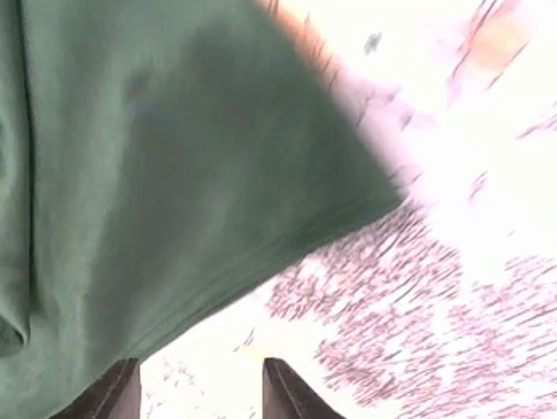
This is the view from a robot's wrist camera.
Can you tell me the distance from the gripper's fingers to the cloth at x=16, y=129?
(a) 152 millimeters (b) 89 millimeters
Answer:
b
